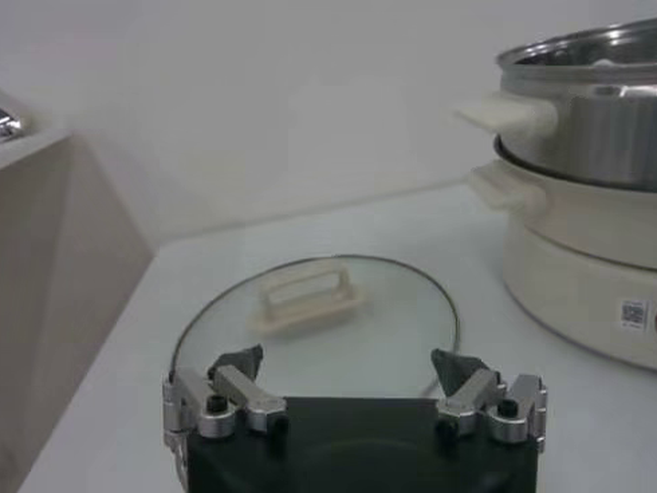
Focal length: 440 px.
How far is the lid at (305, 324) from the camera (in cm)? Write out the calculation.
Real span ≈ 28.3 cm
Opposite edges: (190, 323), (458, 327)
Span in the image = √((458 - 190)² + (327 - 323)²) = 268 px
Depth = focal length × real span / span in the image = 440 × 28.3 / 268 = 46.5 cm
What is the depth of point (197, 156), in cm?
65.4
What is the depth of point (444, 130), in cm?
66.7
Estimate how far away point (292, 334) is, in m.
0.441
